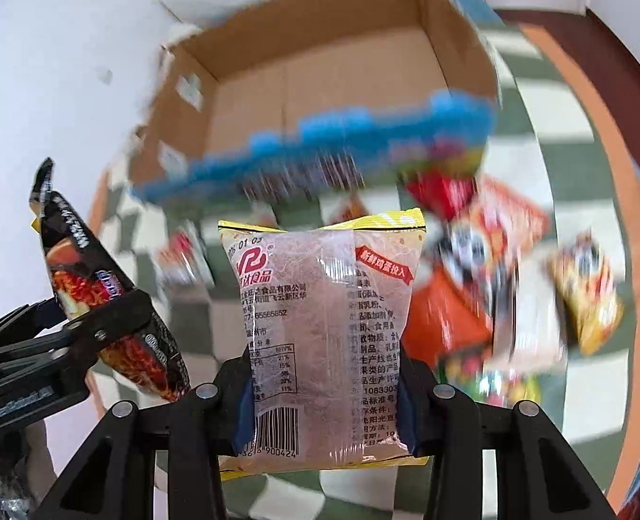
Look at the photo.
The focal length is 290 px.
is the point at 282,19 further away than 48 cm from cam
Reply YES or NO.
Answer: NO
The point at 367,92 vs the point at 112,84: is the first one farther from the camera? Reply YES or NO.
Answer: NO
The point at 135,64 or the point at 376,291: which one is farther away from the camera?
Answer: point at 135,64
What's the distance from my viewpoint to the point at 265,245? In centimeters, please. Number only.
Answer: 10.5
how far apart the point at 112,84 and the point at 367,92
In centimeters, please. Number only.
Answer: 124.4
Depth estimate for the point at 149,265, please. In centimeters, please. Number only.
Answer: 35.3
